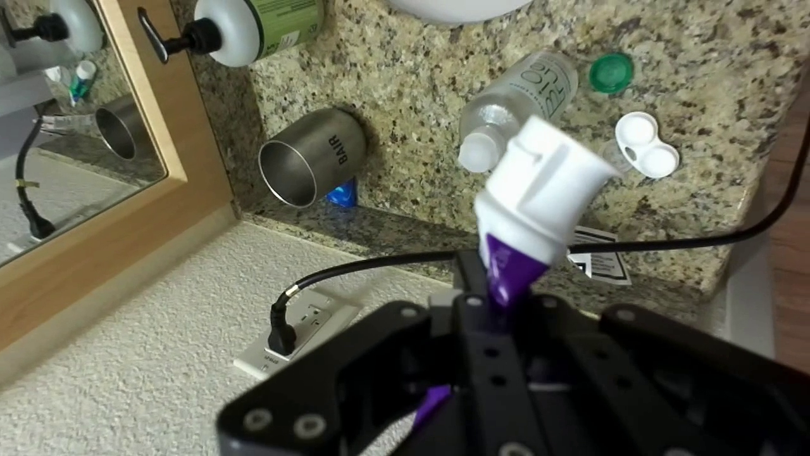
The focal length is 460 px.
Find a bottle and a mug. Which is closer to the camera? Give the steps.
Bottle: at (518, 95), depth ≈ 31.9 cm
Mug: at (341, 143), depth ≈ 49.9 cm
Comparison: 31.9 < 49.9
Closer: bottle
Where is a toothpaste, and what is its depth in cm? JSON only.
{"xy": [538, 206], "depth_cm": 12.3}
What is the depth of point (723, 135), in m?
0.370
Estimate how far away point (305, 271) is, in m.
0.551
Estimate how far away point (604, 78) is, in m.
0.389
